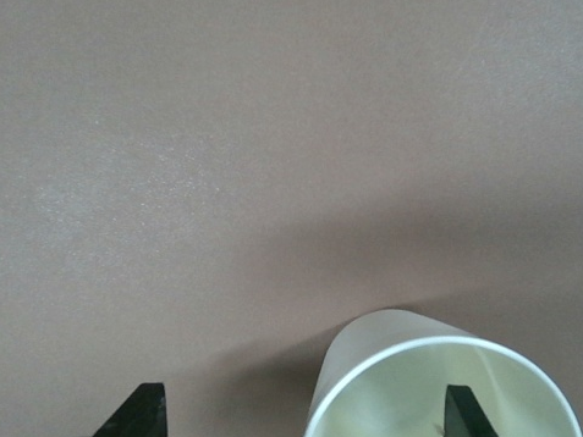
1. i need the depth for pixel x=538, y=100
0.195 m
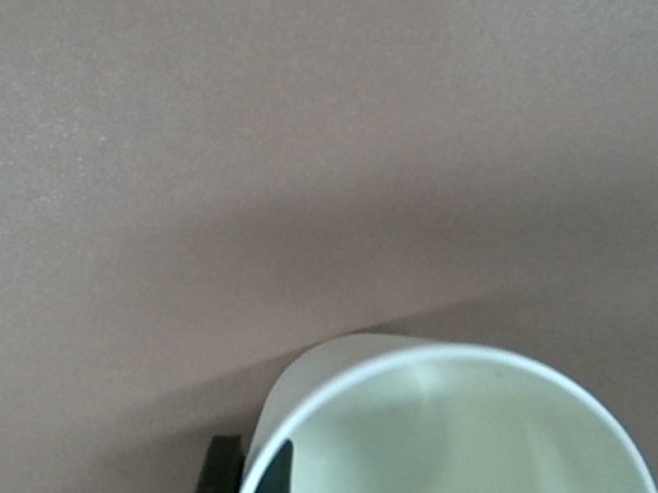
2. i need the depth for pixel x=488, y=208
0.201 m
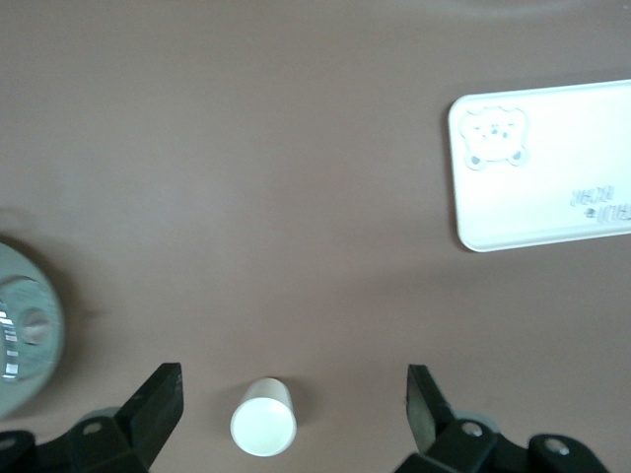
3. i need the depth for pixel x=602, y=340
0.579 m
